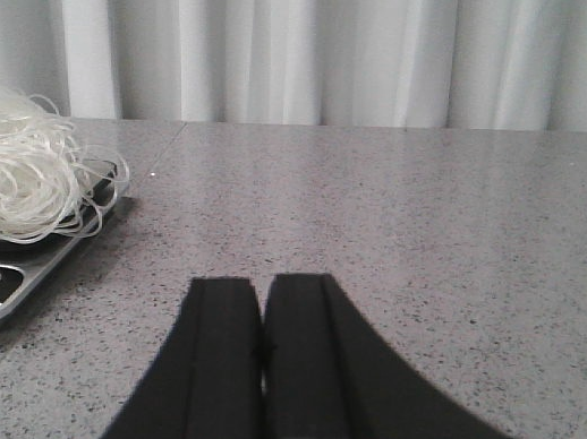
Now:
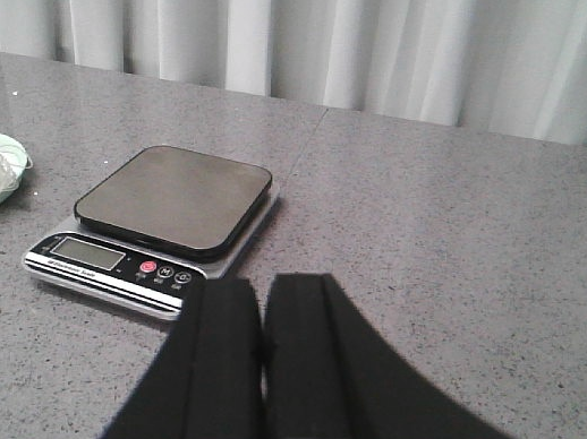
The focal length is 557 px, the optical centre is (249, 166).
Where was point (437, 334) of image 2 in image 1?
hidden
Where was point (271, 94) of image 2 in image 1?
[124, 119]
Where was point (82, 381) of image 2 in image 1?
out of view
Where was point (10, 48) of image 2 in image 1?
out of view
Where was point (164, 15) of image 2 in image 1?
out of view
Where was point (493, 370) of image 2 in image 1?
[396, 320]
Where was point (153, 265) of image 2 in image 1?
out of view
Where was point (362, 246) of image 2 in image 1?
[231, 228]
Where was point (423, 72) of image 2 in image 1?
[278, 75]
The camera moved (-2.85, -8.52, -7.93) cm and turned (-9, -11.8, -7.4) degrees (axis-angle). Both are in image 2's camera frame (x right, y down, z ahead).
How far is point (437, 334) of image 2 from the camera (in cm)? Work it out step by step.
Match in image 1: hidden, so can't triangulate
Estimated depth ~ 40.2 cm
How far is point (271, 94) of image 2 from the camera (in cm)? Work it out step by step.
Match in image 1: (124, 119)
Lens distortion: small
With the camera's turn undone = (124, 119) rotated by (9, 11.8, 7.4) degrees = (252, 23)
Disparity in y = 23 - 94 = -71 px
Pixels from centre = 23 - 166 = -143 px
Depth = (focal length * move down - pixels from centre * move ahead) / disparity = (557 * (-8.52) - (-143) * (-7.93)) / (-71) = (-4745.64 - 1133.99) / (-71) = -5879.63 / (-71) = 82.8 cm
